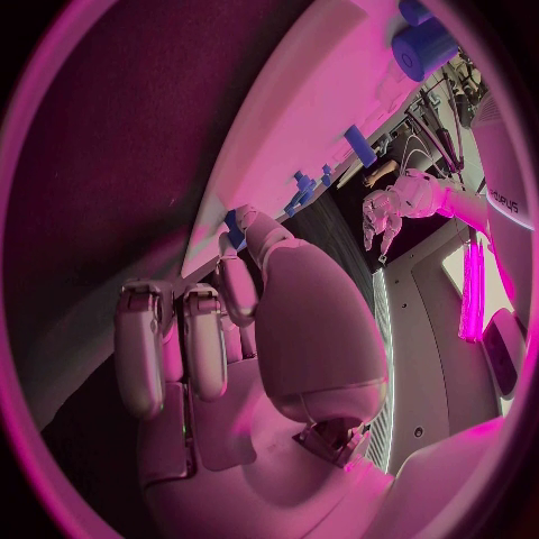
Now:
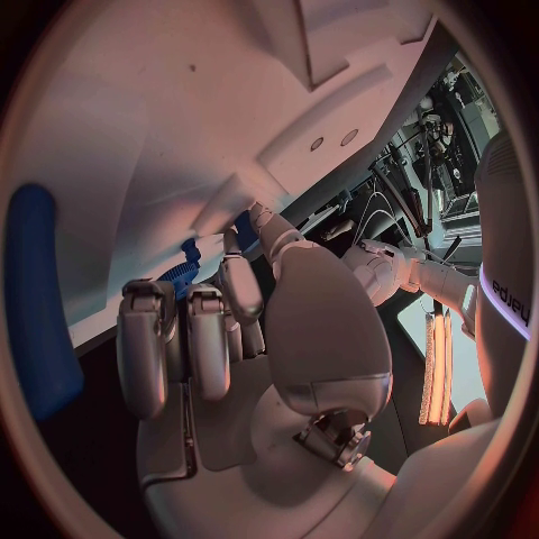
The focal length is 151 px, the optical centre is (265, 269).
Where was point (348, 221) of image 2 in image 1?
[390, 162]
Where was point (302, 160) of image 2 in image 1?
[374, 124]
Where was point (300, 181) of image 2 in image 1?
[369, 133]
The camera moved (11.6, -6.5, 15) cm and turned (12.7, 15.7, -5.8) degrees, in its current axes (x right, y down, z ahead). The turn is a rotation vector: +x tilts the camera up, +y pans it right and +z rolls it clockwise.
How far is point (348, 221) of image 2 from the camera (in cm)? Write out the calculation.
Match in image 1: (390, 162)
Lens distortion: too large to triangulate
Depth by eye ≈ 136.2 cm
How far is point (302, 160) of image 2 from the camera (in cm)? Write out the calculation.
Match in image 1: (374, 124)
Lens distortion: too large to triangulate
Depth by eye ≈ 11.1 cm
